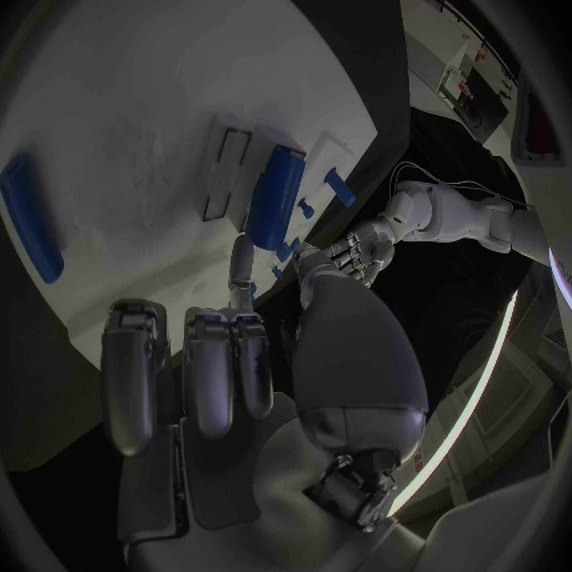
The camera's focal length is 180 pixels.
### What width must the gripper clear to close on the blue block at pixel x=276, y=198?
3.0 cm

